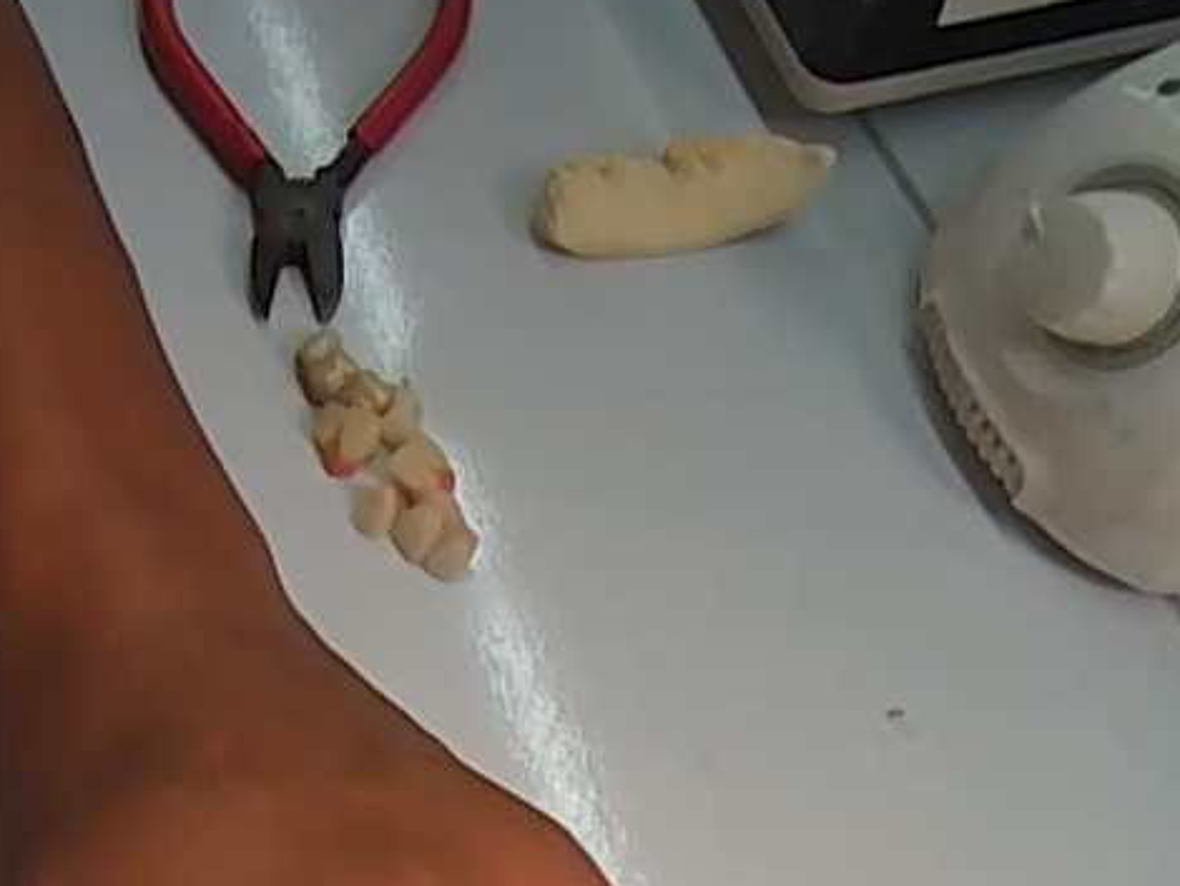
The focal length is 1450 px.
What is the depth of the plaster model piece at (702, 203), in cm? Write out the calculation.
Edges: (535, 205), (832, 167)
True size ~ 7.0 cm
Size in the image = sqrt((832 - 535)**2 + (205 - 167)**2) = 299 px
Distance = focal length * true size / size in the image = 1450 * 7.0 / 299 = 33.9 cm
